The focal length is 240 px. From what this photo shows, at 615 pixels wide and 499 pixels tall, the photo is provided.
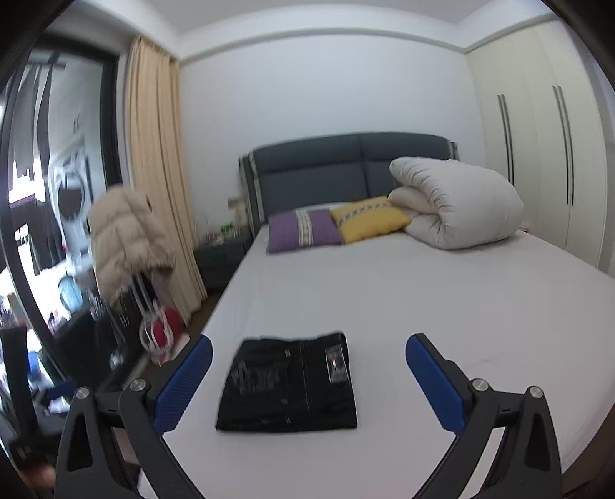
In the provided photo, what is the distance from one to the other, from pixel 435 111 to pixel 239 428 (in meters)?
2.701

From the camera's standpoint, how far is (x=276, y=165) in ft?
6.085

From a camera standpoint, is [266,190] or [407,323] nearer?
[407,323]

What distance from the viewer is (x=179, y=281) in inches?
64.44

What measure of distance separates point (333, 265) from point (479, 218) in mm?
712

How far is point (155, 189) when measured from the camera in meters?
1.381

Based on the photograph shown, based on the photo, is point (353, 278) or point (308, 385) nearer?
point (308, 385)

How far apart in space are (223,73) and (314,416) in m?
2.527

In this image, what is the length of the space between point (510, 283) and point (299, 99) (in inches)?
81.27

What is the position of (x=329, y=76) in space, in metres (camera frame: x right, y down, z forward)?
(0.194, -1.735, 1.645)

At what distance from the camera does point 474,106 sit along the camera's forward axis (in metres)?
1.675

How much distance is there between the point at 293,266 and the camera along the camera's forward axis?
1.040 m

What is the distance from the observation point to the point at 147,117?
1.166m

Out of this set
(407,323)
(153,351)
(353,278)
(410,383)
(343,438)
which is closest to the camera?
(343,438)

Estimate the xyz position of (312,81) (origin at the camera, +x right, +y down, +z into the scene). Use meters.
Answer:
(0.043, -1.669, 1.665)

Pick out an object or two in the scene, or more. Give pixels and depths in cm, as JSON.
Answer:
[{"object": "pants", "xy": [288, 384], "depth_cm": 41.2}]

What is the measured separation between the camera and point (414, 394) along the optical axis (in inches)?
13.95

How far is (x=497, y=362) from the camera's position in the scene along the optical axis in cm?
35.2
